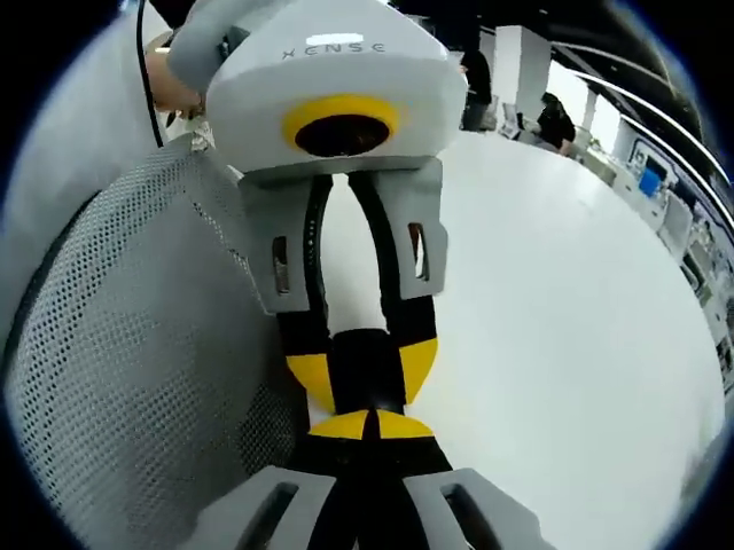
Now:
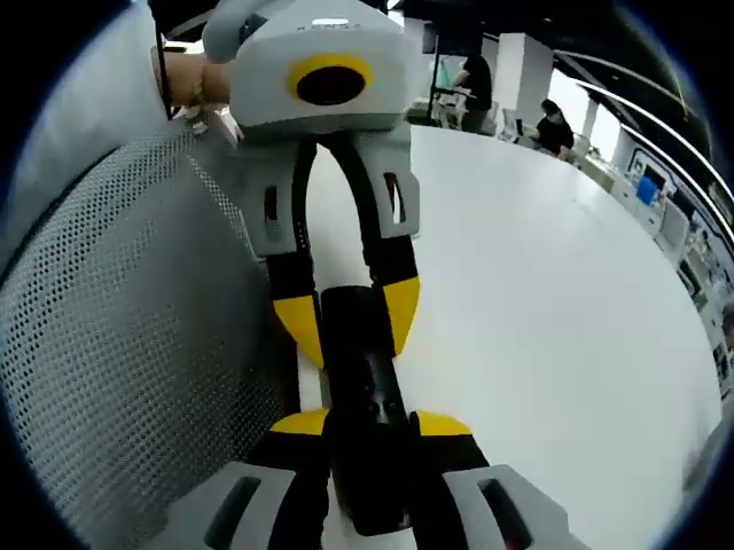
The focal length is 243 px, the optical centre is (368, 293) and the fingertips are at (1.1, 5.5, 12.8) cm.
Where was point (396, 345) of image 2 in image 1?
[408, 391]
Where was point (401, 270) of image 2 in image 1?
[420, 332]
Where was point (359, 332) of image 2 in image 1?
[371, 377]
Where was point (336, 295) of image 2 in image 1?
[350, 339]
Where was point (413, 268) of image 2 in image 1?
[433, 328]
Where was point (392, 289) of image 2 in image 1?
[408, 350]
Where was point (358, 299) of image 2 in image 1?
[372, 345]
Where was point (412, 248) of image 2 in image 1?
[433, 305]
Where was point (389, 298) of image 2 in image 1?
[404, 359]
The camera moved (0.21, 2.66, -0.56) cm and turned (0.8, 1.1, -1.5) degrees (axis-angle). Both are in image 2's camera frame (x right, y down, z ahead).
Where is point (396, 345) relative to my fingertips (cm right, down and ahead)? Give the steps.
Match in image 1: (408, 391)
Lens distortion: too large to triangulate
Depth by eye ≈ 14.7 cm
Right of the camera = (x - centre x) * depth / focal length = (396 - 368) * 14.7 / 243 = 1.7 cm
Down from the camera = (y - centre y) * depth / focal length = (345 - 293) * 14.7 / 243 = 3.1 cm
Offset = (right, down, depth) - fingertips = (1.7, 3.1, 14.7) - (1.1, 5.5, 12.8) = (0.6, -2.4, 1.9) cm
Between the fingers? no
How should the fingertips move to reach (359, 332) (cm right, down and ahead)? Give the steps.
Match in image 1: (371, 377)
Lens distortion: small
Corrected for the turn = (371, 377) rotated by (-0.8, -1.1, 1.5) degrees = (364, 381)
Parallax in y = 381 - 332 = 49 px
Pixels from centre = 381 - 293 = 88 px
Depth = (focal length * move down - pixels from centre * move ahead) / parallax = (243 * 2.66 - 88 * (-0.56)) / 49 = (646.38 - (-49.28)) / 49 = 695.66 / 49 = 14.2 cm
Right of the camera = (x - centre x) * depth / focal length = (359 - 368) * 14.2 / 243 = -0.5 cm
Down from the camera = (y - centre y) * depth / focal length = (332 - 293) * 14.2 / 243 = 2.3 cm
Offset = (right, down, depth) - fingertips = (-0.5, 2.3, 14.2) - (1.1, 5.5, 12.8) = (-1.6, -3.2, 1.4) cm
Between the fingers? no
